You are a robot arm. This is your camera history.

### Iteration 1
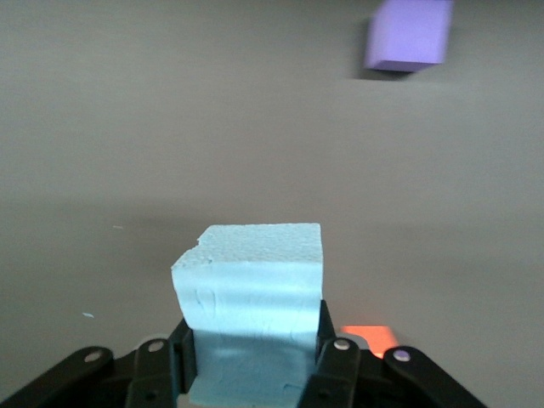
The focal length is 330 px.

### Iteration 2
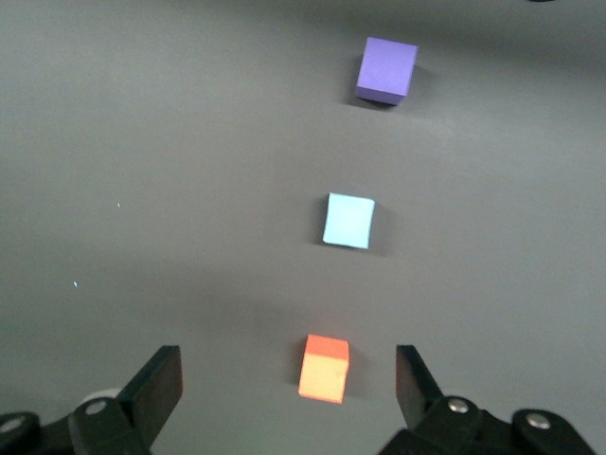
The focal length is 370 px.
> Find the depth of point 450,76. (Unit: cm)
Point 450,76 is at a depth of 49.5 cm.
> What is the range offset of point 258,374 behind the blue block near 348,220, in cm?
Along the optical axis, point 258,374 is offset behind the blue block near 348,220 by 9.3 cm.
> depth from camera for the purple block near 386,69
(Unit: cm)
The camera's distance to the purple block near 386,69 comes out to 44.9 cm.
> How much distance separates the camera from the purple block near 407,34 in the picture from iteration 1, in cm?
Looking through the camera, the purple block near 407,34 in the picture from iteration 1 is about 34.0 cm away.
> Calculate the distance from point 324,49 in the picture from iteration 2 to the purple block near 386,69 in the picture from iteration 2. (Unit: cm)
The 3D distance between point 324,49 in the picture from iteration 2 and the purple block near 386,69 in the picture from iteration 2 comes to 10.6 cm.
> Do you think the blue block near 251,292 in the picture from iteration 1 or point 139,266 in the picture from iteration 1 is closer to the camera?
Of the blue block near 251,292 in the picture from iteration 1 and point 139,266 in the picture from iteration 1, the camera is closer to the blue block near 251,292 in the picture from iteration 1.
